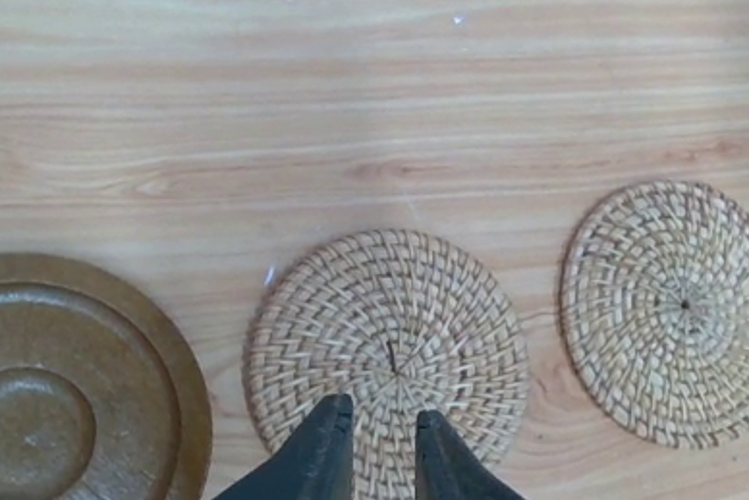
Which way along the image's horizontal axis does the tan woven coaster located at 392,319 need to go to meet the dark brown coaster located at 14,396? Reply with left or right.
Left
Would the fingertips go beyond being level with the dark brown coaster located at 14,396 if the gripper moved 4 inches the way it points?
Yes
Looking at the picture, is the dark brown coaster located at 14,396 down or up from the tan woven coaster located at 392,319? Just say which.
Down
Would the fingertips overshoot the level of the tan woven coaster located at 392,319 were the gripper moved 2 inches forward along its axis?
No
